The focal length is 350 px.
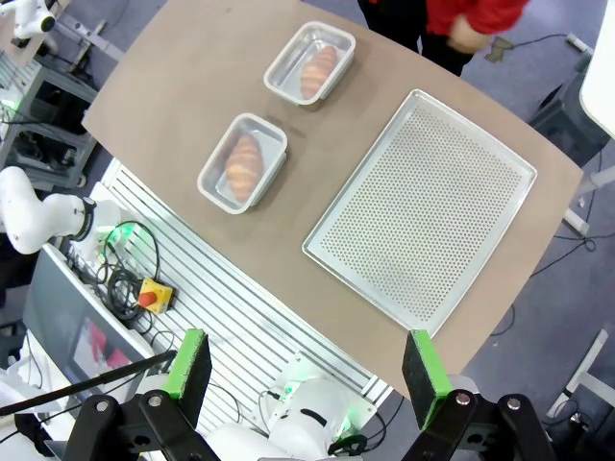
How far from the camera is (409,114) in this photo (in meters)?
0.656

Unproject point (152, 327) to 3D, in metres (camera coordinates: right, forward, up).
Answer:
(-0.452, 0.913, -0.263)

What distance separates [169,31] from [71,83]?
1177mm

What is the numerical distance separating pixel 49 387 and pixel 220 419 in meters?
0.763

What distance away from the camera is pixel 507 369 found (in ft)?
4.407

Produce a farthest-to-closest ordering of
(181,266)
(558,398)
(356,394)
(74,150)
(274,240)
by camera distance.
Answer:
(74,150)
(558,398)
(181,266)
(356,394)
(274,240)

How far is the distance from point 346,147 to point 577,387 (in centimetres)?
165.7

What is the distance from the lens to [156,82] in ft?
2.640

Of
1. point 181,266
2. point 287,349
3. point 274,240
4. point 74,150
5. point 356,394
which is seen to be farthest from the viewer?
point 74,150

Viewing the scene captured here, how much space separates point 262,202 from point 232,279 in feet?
0.850

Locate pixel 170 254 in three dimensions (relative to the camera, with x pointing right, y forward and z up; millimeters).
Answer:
(-384, 915, -51)

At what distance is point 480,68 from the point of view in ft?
4.805

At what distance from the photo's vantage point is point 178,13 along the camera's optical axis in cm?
81.3

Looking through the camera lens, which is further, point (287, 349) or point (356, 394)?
point (287, 349)

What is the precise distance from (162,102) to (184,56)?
13.9cm

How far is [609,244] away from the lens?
1.244 m

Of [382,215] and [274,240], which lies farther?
[274,240]

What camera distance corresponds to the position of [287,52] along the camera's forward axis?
26.61 inches

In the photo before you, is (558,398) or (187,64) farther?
(558,398)

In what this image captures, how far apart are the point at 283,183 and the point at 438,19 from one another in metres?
0.574

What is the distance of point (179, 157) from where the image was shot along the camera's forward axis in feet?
2.516

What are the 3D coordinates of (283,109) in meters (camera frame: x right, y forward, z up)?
(-0.054, 0.717, 0.274)

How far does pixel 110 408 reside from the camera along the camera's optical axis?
89 mm
